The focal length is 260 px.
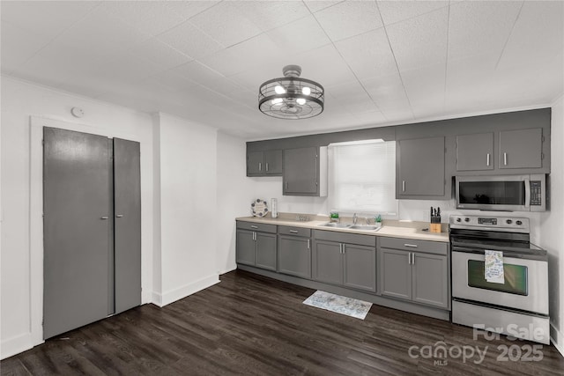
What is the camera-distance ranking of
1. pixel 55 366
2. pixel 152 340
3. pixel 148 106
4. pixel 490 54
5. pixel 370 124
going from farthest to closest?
pixel 370 124
pixel 148 106
pixel 152 340
pixel 55 366
pixel 490 54

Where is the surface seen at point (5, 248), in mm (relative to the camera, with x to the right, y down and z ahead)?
(-2386, 525, 2248)

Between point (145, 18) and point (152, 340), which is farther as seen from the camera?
point (152, 340)

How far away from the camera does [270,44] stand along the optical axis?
1.65 meters

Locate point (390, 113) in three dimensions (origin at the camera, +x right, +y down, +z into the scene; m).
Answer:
(1.31, -0.90, 3.13)

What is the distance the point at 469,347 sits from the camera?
246cm

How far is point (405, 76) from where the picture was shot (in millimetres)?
2113

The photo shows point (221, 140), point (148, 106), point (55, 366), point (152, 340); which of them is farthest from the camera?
point (221, 140)

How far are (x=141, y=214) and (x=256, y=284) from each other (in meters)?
1.94

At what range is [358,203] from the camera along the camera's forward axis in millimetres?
4156

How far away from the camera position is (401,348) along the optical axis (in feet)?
7.95

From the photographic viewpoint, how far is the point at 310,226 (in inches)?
153

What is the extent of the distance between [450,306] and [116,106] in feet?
14.5

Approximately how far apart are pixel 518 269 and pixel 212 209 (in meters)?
3.77

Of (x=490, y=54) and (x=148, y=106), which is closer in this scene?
(x=490, y=54)

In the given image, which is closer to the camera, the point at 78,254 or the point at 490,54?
the point at 490,54

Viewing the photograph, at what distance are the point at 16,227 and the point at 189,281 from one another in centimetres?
196

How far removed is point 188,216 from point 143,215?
571 mm

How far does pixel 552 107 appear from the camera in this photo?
2689 mm

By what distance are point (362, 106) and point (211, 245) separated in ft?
9.51

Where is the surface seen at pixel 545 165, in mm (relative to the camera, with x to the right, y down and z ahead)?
(2760, -231, 2730)

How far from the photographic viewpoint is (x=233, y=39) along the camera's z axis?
160cm

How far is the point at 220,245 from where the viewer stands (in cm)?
444
